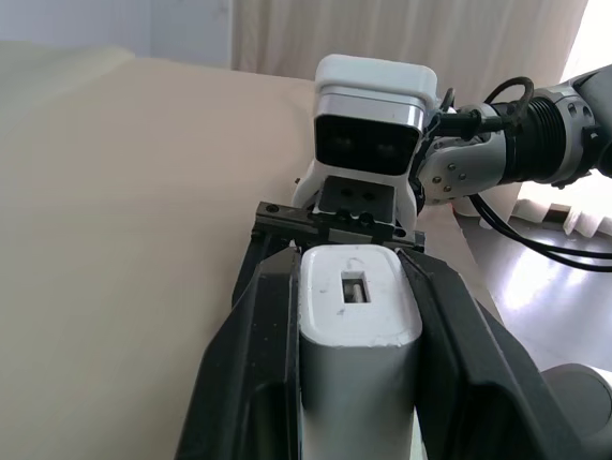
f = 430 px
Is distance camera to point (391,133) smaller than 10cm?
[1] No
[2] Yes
[1]
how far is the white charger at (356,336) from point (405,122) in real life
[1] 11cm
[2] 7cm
[1]
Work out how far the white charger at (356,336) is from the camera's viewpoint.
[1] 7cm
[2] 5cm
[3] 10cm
[1]
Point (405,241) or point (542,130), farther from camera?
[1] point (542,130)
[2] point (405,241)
[1]
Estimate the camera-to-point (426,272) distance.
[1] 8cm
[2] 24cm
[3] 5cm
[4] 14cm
[1]
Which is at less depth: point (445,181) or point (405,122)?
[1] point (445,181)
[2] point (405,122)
[2]
